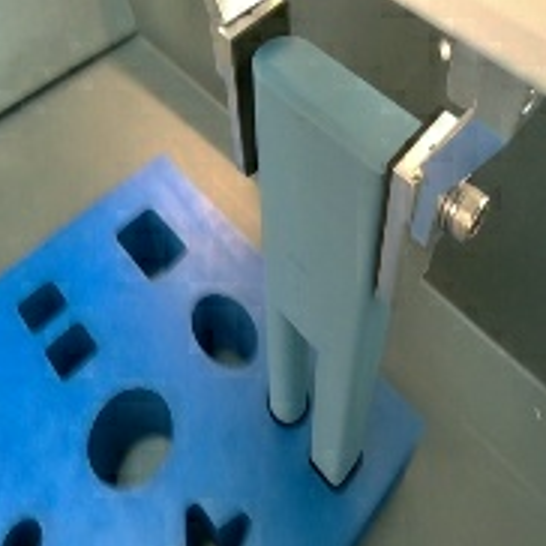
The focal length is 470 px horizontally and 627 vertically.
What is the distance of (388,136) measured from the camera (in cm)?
11.2

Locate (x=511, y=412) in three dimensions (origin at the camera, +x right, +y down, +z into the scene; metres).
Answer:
(0.157, 0.069, 0.294)

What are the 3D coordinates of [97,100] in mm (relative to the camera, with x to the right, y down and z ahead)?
(-163, -121, 453)

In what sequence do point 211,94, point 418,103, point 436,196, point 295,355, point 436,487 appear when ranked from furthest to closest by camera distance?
point 211,94, point 418,103, point 436,487, point 295,355, point 436,196

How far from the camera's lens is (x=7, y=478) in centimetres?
23.2

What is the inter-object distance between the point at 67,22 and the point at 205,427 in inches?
14.59

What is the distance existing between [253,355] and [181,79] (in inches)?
10.25

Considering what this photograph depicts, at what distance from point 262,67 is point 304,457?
0.155 metres

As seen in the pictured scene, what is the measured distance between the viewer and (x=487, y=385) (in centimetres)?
30.4

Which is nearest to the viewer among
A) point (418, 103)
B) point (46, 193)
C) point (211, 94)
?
point (418, 103)

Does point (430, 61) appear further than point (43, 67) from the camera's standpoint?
No

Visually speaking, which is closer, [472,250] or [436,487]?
[436,487]

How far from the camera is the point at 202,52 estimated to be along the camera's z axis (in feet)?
1.437

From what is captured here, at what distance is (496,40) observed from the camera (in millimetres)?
74

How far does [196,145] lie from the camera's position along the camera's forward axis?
16.61 inches

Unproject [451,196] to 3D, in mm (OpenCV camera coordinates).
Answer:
(39, -13, 101)

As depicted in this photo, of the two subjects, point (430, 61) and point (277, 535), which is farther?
point (430, 61)

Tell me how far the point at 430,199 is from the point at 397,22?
0.214 meters

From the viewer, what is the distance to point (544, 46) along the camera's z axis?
0.070 m

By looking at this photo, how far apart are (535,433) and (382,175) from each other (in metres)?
0.248

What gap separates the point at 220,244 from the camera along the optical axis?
0.993 ft

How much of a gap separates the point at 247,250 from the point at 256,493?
0.388ft

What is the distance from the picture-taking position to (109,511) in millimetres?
223
